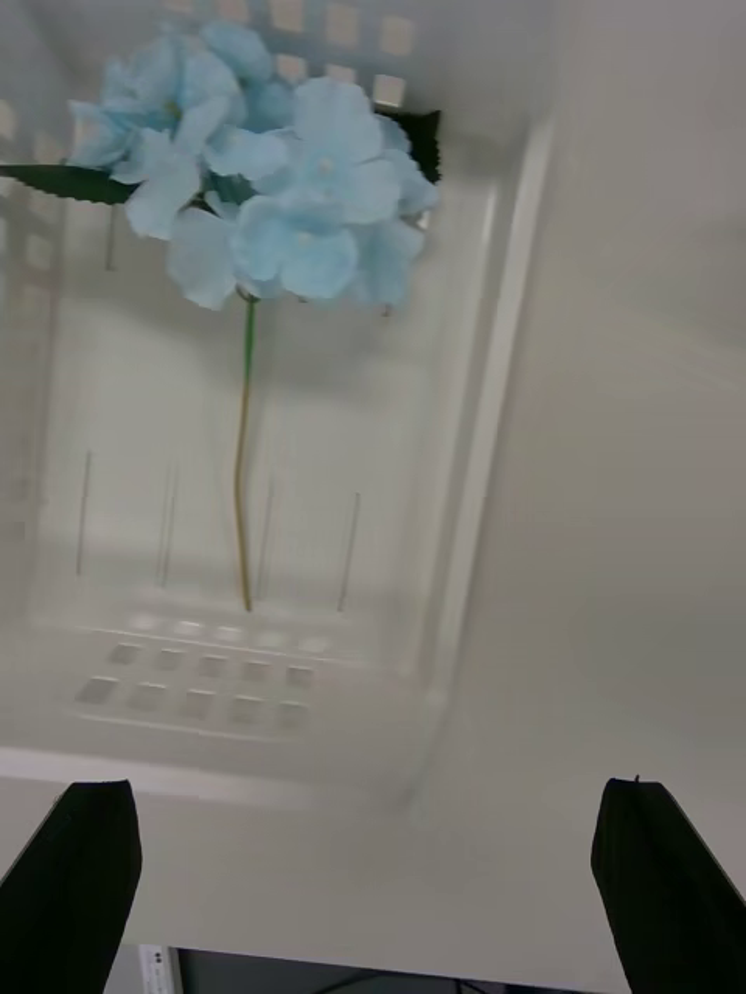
The blue flower at [264, 243] is how far from the camera? No need to be exact.
25 centimeters
If I'm looking through this camera, how far away is the stem? No need to be exact.
36 centimeters
length the blue flower at [264, 243] please
No need to be exact.
5 centimeters
What gripper opening do I need for the blue flower at [264, 243]? No need to be exact.
3 centimeters
